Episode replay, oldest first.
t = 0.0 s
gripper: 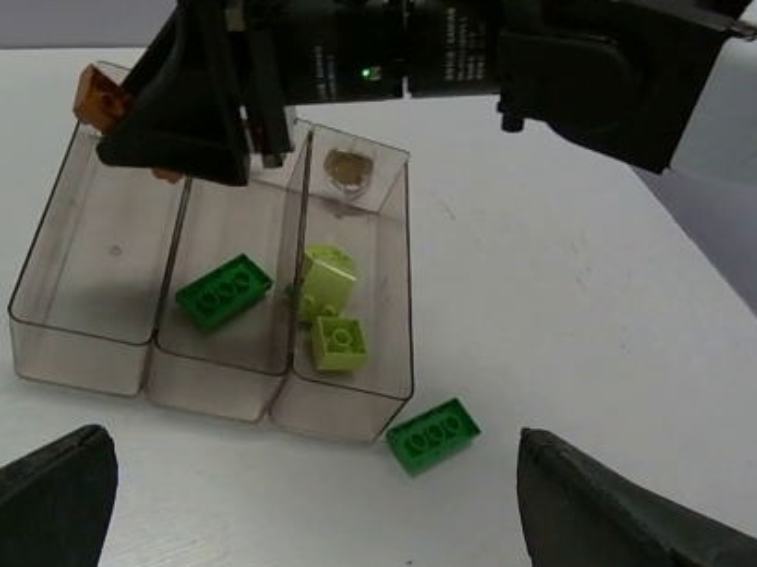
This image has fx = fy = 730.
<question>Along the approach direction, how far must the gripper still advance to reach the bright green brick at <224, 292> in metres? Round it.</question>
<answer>About 0.27m</answer>
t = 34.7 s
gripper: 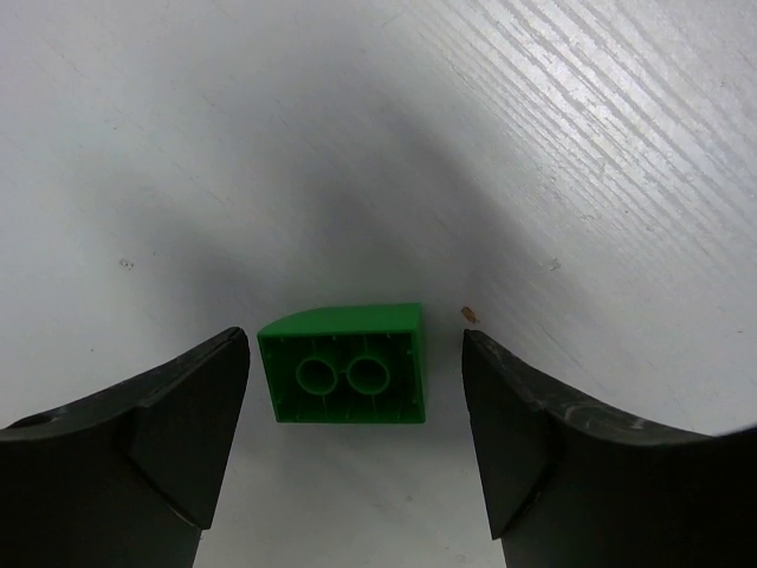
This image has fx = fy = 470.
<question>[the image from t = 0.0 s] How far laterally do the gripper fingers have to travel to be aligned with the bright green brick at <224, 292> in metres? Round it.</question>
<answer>Left: 0.08m</answer>
